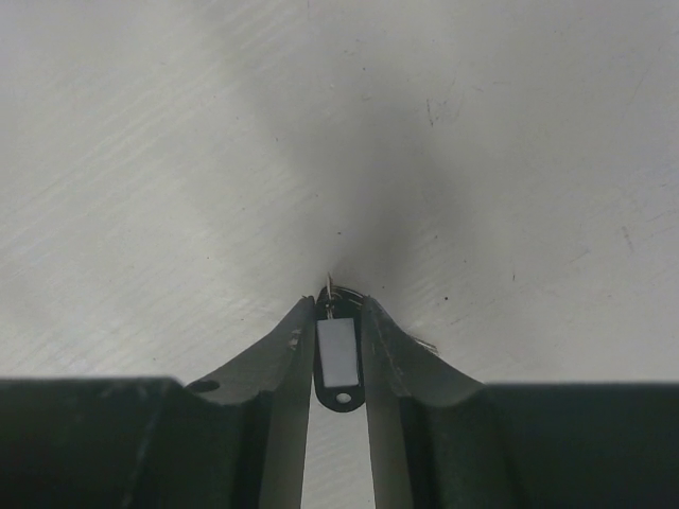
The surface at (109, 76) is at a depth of 14.5 centimeters.
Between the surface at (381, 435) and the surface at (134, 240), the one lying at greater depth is the surface at (134, 240).
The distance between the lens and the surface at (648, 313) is 15.8 centimeters.
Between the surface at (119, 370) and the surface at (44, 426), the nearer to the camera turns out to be the surface at (44, 426).
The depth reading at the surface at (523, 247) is 15.4 centimeters.
